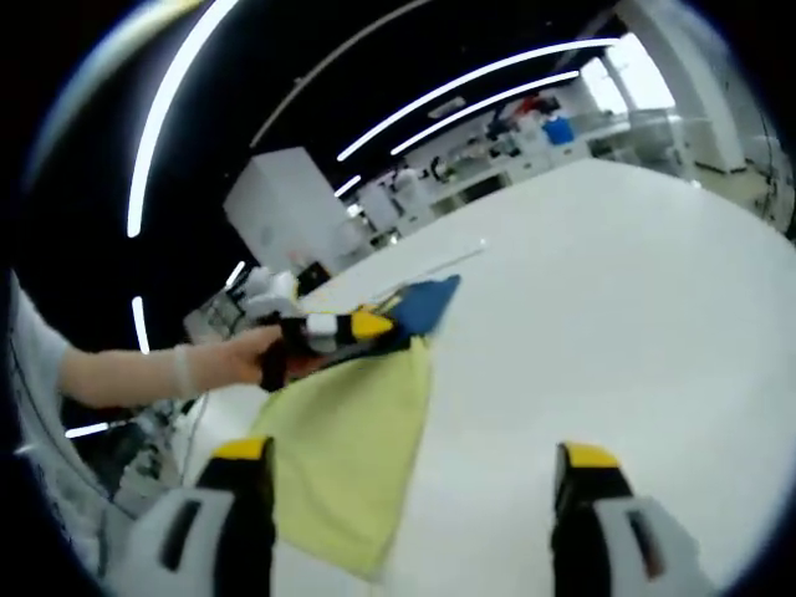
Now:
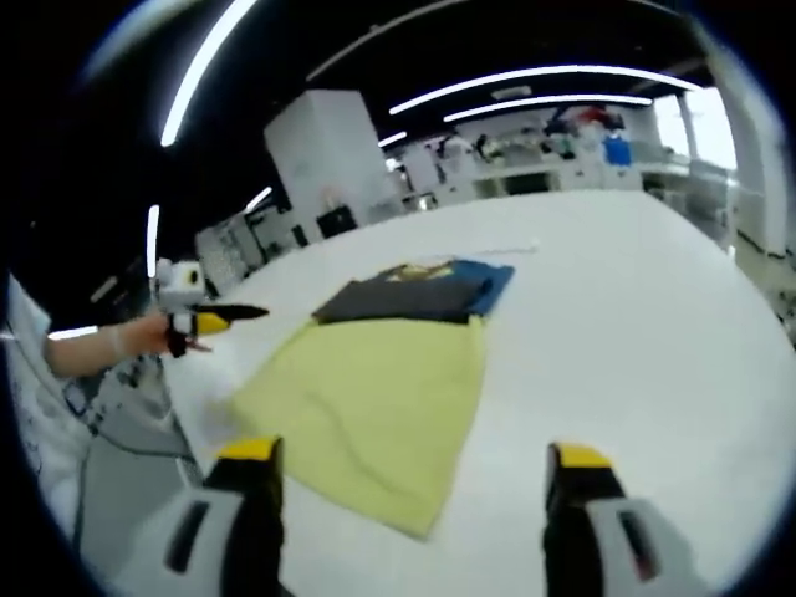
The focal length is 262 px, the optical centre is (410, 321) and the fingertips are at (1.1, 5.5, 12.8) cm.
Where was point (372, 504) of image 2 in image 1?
[330, 546]
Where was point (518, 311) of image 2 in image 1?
[463, 319]
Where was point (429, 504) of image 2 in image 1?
[377, 541]
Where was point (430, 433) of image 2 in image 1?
[378, 467]
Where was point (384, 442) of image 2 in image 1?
[339, 484]
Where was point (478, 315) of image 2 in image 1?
[419, 335]
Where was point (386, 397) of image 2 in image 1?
[339, 440]
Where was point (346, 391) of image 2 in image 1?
[307, 442]
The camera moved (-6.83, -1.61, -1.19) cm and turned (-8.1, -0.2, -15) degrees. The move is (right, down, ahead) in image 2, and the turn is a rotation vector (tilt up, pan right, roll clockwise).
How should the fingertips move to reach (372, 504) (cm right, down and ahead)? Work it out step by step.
Same point in image 1: (330, 546)
Lens distortion: too large to triangulate
Estimated depth ≈ 16.4 cm
Right of the camera ≈ -2.9 cm
Down from the camera ≈ 14.0 cm
Offset = (right, down, depth) − fingertips = (-2.9, 14.0, 16.4) − (1.1, 5.5, 12.8) = (-4.0, 8.5, 3.6) cm
Would closing now pinch that exact spot? no
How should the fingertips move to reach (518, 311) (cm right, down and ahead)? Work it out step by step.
Same point in image 1: (463, 319)
Lens distortion: too large to triangulate
Estimated depth ≈ 30.8 cm
Right of the camera ≈ 13.4 cm
Down from the camera ≈ -1.2 cm
Offset = (right, down, depth) − fingertips = (13.4, -1.2, 30.8) − (1.1, 5.5, 12.8) = (12.3, -6.7, 18.0) cm
Would closing now pinch that exact spot? no
